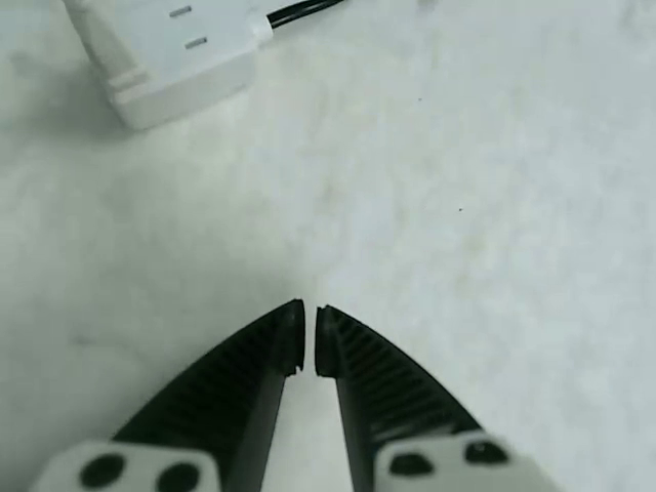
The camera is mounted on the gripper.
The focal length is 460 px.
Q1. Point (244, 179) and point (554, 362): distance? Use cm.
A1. 11.2 centimeters

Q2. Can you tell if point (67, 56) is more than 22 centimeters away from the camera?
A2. no

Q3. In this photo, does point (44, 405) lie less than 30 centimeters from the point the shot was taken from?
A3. yes

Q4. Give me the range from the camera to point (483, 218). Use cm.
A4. 15.2 centimeters

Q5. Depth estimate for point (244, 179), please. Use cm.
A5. 15.0 centimeters

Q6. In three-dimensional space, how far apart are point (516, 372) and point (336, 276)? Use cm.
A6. 6.2 centimeters

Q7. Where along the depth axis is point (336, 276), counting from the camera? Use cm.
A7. 14.5 centimeters

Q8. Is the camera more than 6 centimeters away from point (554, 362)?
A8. yes

